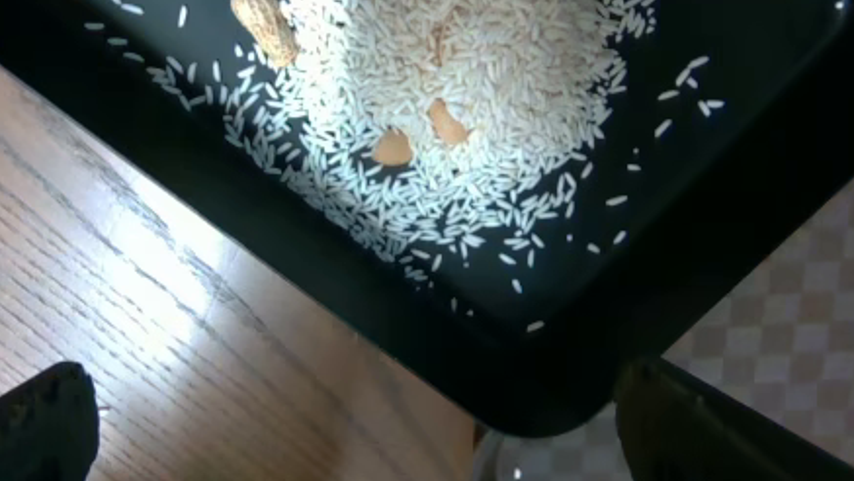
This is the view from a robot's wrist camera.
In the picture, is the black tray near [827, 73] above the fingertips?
Yes.
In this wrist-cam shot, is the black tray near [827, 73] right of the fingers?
Yes.
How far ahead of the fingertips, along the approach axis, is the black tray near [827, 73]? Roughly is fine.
12 cm from the fingertips.
